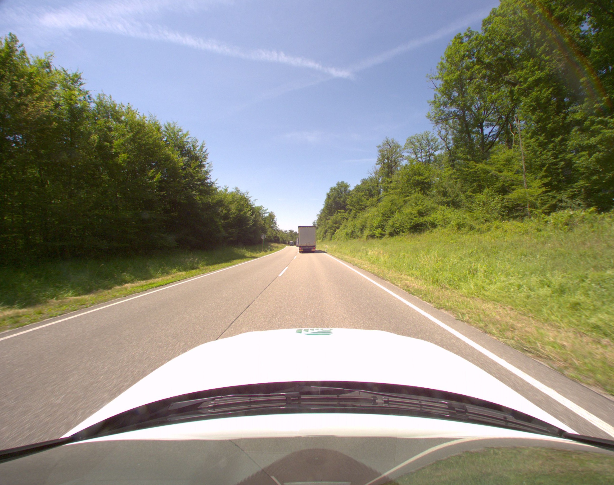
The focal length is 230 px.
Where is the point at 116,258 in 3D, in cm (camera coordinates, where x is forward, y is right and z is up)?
(1357, -1151, -102)

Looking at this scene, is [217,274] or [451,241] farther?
[451,241]

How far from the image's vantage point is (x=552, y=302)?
5.39 metres

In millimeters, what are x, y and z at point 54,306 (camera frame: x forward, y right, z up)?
(5908, -6599, -1656)

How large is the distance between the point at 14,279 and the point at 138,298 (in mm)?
5351

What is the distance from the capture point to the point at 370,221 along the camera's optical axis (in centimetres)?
3535

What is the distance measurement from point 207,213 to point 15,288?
15.9m

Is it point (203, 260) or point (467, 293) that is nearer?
point (467, 293)

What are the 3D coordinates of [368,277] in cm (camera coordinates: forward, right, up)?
(981, 243, -153)

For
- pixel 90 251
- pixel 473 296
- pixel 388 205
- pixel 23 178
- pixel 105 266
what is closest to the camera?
pixel 473 296

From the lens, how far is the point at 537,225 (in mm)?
11371

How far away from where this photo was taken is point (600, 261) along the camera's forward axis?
6375mm

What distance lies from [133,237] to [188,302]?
44.2 ft

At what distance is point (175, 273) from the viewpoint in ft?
43.5

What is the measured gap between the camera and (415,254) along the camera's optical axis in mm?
15490

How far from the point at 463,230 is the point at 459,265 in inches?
357

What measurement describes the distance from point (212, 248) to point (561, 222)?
3173cm

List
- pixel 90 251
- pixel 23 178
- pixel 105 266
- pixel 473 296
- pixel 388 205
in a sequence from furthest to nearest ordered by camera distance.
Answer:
pixel 388 205 → pixel 90 251 → pixel 105 266 → pixel 23 178 → pixel 473 296

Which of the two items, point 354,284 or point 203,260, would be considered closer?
point 354,284

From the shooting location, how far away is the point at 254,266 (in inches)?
619

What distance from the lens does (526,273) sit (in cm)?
714

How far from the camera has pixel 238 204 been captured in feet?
137

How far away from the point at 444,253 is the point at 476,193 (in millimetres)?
11471
